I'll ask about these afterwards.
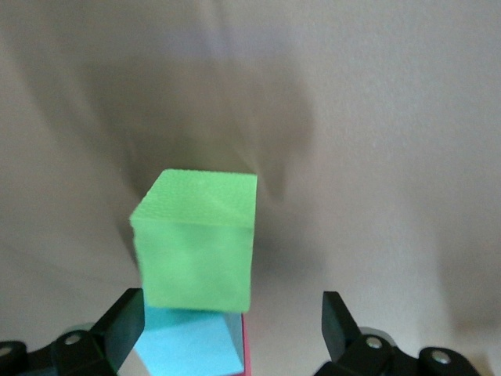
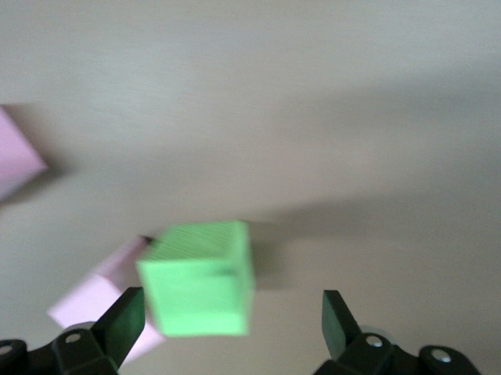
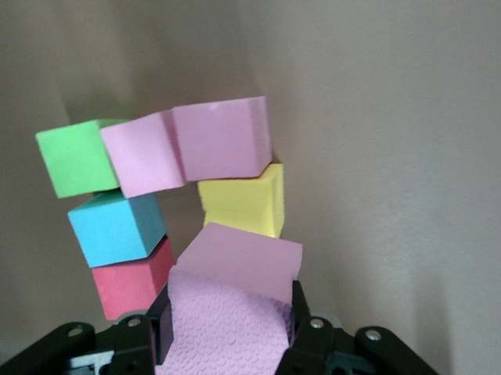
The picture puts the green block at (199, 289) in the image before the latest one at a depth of 19.3 cm.
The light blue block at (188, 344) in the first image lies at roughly 18.8 cm from the camera.
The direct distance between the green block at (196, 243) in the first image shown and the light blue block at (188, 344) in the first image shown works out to 8.1 cm.
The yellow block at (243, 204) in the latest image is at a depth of 24.5 cm.
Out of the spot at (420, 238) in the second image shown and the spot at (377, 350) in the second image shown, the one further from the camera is the spot at (420, 238) in the second image shown.
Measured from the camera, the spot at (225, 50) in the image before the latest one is 20.6 cm away.
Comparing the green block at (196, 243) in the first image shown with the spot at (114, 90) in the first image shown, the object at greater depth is the spot at (114, 90) in the first image shown.
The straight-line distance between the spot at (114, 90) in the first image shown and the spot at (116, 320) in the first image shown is 12.6 cm.
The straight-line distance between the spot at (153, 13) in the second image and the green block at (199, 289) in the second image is 18.7 cm.
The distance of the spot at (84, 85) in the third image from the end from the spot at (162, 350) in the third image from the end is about 16.8 cm.
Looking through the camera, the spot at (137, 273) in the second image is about 22.8 cm away.
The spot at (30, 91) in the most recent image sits 31.9 cm from the camera.
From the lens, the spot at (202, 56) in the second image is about 20.9 cm away.
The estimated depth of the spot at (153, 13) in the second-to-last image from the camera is 20.3 cm.
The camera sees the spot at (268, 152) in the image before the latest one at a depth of 22.5 cm.
